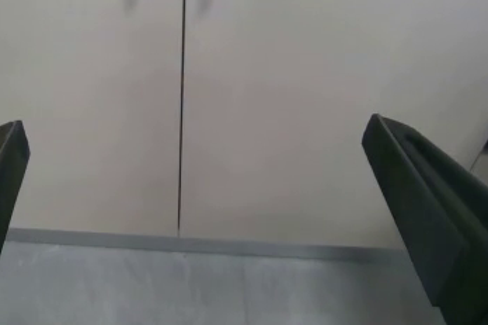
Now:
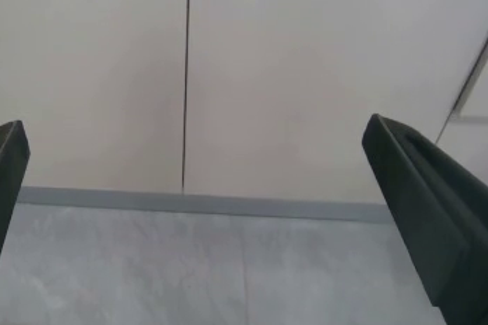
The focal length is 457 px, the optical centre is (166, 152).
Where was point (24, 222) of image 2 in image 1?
[7, 262]
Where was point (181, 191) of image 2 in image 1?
[177, 233]
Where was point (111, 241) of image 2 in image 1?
[101, 285]
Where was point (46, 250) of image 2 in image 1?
[31, 295]
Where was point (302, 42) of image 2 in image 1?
[312, 83]
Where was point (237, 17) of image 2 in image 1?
[239, 55]
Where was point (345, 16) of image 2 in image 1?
[363, 54]
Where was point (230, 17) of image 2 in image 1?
[231, 55]
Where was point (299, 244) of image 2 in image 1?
[305, 288]
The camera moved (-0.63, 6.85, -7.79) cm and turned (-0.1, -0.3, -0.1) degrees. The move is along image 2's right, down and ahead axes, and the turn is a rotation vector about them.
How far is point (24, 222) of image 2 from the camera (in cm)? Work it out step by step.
In image 1: (7, 262)
Lens distortion: small
Without the rotation = (7, 262) rotated by (0.1, 0.3, 0.1) degrees = (10, 261)
Parallax in y = 261 − 222 = 39 px
Pixels from centre = 261 − 152 = 109 px
Depth = (focal length × move down − pixels from centre × move ahead) ÷ parallax = (457 × 6.85 − 109 × (-7.79)) ÷ 39 = (3130.45 − (-849.11)) ÷ 39 = 3979.56 ÷ 39 = 102.0 cm
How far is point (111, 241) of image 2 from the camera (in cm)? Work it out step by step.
In image 1: (101, 285)
Lens distortion: small
Without the rotation = (101, 285) rotated by (0.1, 0.3, 0.1) degrees = (103, 284)
Parallax in y = 284 − 241 = 43 px
Pixels from centre = 284 − 152 = 132 px
Depth = (focal length × move down − pixels from centre × move ahead) ÷ parallax = (457 × 6.85 − 132 × (-7.79)) ÷ 43 = (3130.45 − (-1028.28)) ÷ 43 = 4158.73 ÷ 43 = 96.7 cm
